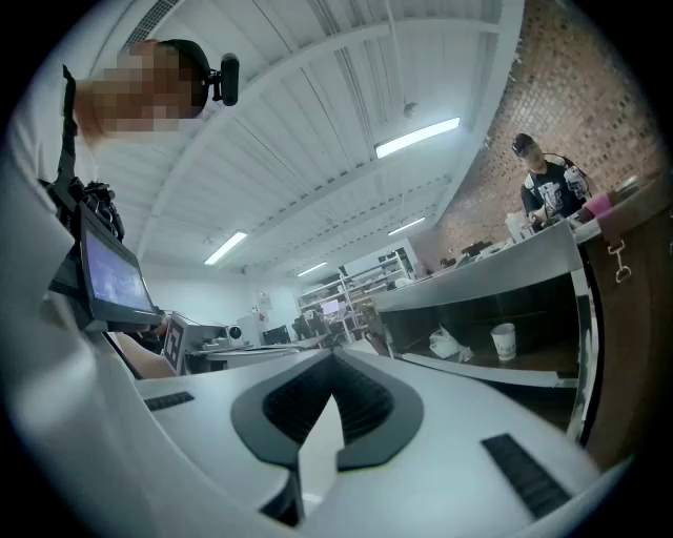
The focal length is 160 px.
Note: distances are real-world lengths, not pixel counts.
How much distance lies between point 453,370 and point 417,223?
13.825 ft

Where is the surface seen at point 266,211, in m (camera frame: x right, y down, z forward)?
(-1.108, -0.893, 2.351)

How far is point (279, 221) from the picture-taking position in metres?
2.519

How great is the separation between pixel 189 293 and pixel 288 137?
323.6 cm

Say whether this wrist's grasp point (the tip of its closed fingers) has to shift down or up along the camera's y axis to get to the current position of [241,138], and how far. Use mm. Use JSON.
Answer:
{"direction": "up", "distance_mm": 1310}

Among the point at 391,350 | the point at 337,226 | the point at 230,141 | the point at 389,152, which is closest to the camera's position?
the point at 391,350

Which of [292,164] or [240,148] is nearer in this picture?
[240,148]

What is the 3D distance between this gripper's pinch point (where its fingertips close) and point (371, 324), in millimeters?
850

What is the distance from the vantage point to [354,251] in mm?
4164

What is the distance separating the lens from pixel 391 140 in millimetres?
1339

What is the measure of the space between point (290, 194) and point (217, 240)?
1603 millimetres

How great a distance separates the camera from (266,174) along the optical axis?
5.610 ft

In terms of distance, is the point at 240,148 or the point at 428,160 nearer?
the point at 240,148

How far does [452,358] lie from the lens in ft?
1.408

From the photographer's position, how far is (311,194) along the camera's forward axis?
91.46 inches

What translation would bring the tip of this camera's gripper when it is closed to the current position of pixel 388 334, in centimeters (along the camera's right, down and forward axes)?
(26.7, 27.9, 61.9)

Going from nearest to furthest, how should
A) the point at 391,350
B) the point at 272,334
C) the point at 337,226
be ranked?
the point at 391,350 → the point at 272,334 → the point at 337,226

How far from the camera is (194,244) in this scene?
7.427 feet

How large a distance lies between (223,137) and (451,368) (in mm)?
2220

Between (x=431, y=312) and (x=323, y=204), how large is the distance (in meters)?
2.404

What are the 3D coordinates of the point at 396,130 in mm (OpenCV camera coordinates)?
(783, -1750, 1584)

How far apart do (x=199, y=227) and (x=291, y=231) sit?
5.563ft

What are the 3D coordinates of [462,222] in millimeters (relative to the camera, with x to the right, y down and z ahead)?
(2714, -969, 2813)

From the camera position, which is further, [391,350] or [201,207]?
[201,207]

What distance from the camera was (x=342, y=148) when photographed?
1708 millimetres

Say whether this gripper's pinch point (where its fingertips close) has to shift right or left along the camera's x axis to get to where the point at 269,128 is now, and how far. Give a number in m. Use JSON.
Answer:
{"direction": "left", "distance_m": 0.634}

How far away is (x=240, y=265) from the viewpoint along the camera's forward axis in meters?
3.723
